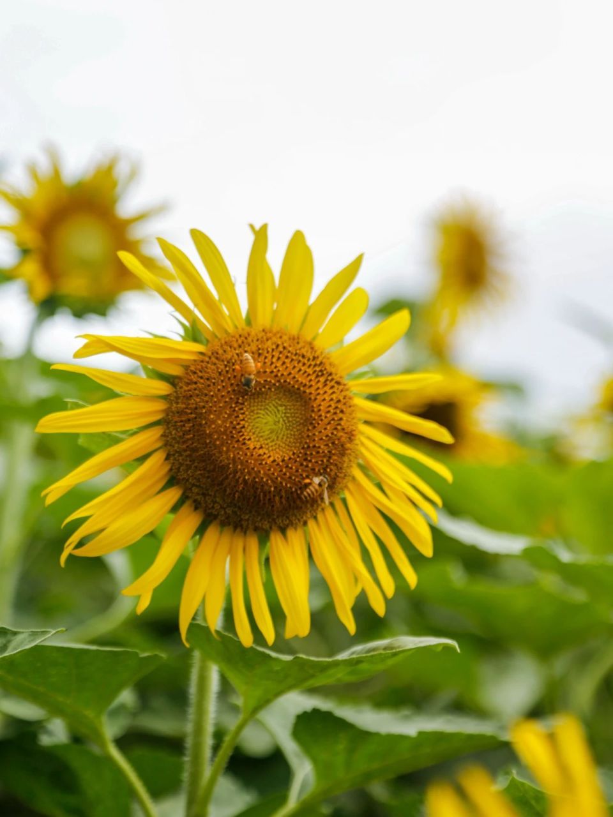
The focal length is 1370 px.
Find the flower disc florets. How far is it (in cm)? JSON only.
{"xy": [262, 431], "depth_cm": 48.9}
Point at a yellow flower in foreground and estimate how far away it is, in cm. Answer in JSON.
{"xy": [257, 443], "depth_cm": 48.6}
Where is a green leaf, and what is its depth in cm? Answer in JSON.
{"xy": [300, 670], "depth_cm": 44.6}
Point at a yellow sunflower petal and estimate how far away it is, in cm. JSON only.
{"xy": [106, 417], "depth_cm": 46.8}
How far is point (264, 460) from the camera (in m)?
0.483
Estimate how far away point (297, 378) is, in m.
0.494
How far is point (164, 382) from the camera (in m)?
0.480
